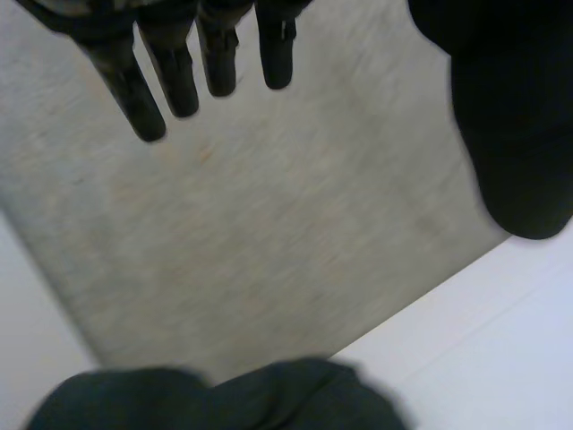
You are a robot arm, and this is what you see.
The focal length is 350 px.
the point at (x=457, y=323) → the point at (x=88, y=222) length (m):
0.579
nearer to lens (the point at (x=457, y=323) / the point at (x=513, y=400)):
point at (x=513, y=400)
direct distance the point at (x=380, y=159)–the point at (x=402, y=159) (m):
0.040
